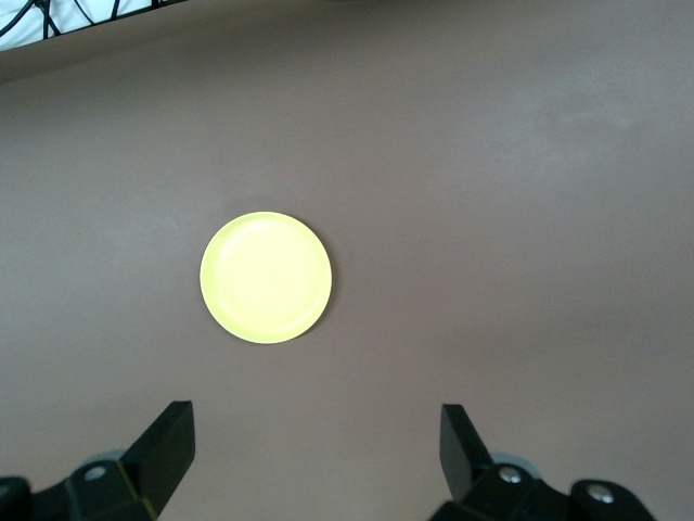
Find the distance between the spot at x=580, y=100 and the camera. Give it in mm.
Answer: 564 millimeters
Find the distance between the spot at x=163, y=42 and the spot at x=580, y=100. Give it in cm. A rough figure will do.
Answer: 58 centimeters
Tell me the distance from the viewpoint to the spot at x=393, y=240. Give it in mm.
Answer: 586 millimeters
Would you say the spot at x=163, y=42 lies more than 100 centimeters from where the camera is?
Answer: No
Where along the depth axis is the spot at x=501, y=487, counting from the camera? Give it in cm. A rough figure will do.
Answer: 10 centimeters
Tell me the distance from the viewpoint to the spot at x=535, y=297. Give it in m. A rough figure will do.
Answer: 0.58 meters
